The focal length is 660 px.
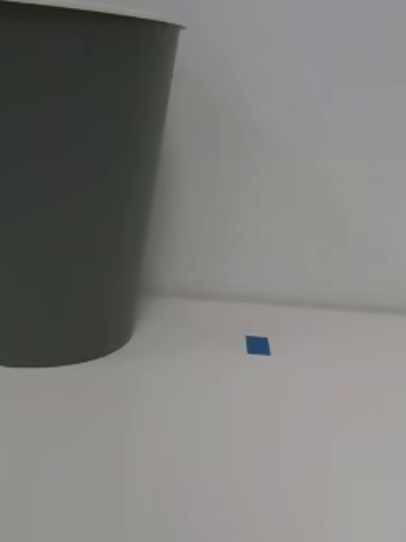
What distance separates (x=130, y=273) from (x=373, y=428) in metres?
0.206

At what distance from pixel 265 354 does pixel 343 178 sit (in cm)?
18.9

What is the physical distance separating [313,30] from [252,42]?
5.0 cm

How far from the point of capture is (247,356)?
514 millimetres

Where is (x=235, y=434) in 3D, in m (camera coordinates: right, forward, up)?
(0.020, 0.394, -0.101)

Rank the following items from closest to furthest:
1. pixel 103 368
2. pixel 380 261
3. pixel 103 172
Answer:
pixel 103 172, pixel 103 368, pixel 380 261

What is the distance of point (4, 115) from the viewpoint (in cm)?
39.8

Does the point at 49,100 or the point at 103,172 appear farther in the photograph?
the point at 103,172

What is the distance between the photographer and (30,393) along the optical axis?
1.389ft

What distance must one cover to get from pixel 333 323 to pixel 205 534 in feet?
1.111

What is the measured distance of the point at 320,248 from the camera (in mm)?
631

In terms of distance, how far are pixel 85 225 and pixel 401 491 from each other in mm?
257

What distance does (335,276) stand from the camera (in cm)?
64.1

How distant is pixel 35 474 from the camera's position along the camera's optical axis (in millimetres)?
334

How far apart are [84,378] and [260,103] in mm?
285

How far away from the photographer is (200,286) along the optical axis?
639 millimetres

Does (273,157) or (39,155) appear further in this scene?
(273,157)

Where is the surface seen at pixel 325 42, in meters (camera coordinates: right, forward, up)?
(0.100, 0.570, 0.184)

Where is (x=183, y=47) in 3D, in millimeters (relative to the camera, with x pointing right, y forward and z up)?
(-16, 568, 180)

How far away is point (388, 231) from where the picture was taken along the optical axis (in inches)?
24.69

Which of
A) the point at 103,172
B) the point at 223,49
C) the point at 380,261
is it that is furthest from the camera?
the point at 380,261

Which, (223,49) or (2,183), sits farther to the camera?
(223,49)

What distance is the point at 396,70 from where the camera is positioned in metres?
0.579
